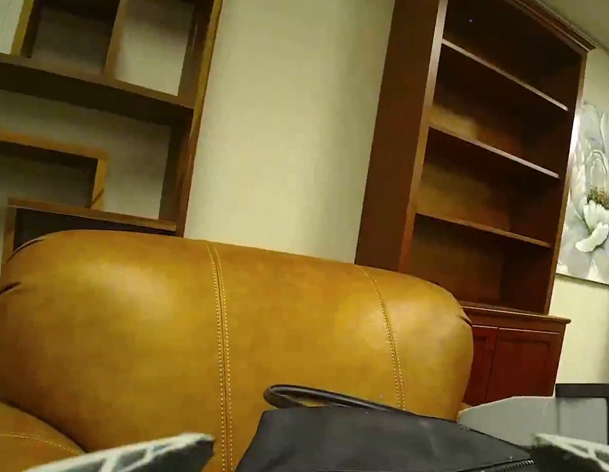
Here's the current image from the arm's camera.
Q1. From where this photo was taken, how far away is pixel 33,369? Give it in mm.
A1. 623 mm.

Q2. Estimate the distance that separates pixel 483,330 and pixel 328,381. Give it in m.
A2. 1.292 m.

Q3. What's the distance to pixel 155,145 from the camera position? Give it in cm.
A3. 170.6 cm.

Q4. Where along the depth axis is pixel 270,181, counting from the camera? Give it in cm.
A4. 188.3 cm.

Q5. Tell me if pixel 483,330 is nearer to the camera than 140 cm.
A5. No.

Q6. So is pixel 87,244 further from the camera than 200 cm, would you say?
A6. No.

